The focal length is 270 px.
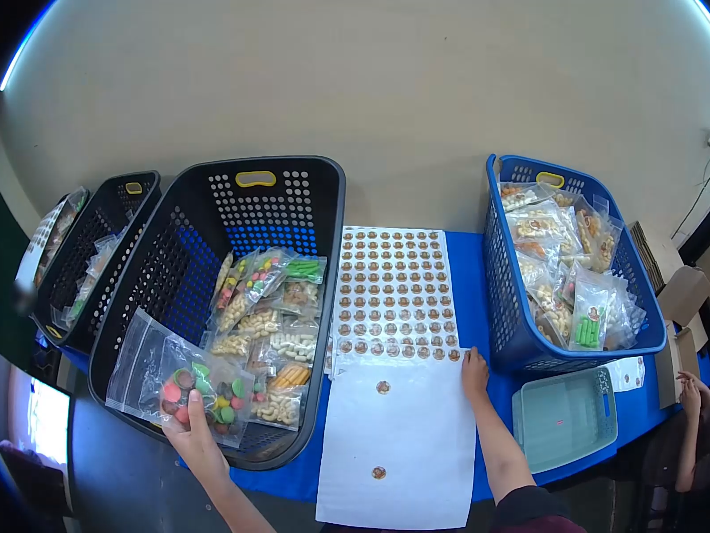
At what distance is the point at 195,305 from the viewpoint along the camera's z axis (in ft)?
2.086

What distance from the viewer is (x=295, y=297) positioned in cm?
67.4

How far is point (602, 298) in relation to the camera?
1.271 ft

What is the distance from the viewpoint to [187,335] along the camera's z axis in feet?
1.932

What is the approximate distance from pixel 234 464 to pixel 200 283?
548 millimetres

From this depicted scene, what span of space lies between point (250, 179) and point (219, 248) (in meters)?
0.259

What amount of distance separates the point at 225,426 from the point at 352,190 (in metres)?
0.756

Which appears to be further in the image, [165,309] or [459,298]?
[459,298]

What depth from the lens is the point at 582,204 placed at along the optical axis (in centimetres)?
60.5

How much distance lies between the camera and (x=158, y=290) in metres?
0.504

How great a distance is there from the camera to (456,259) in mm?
801

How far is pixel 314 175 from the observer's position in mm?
562

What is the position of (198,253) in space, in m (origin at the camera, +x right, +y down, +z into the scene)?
(-0.425, -0.035, 0.652)

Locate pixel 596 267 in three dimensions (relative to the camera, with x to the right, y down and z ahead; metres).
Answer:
(0.689, 0.001, 0.553)

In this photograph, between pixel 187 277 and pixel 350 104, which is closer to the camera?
pixel 187 277

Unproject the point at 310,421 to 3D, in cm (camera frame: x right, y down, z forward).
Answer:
(-5.4, 17.3, 26.8)

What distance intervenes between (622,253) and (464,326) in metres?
0.521

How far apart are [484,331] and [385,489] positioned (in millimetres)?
474

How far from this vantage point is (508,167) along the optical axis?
2.055ft

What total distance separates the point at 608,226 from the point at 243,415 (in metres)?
0.940

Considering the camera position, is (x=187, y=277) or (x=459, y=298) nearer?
(x=187, y=277)
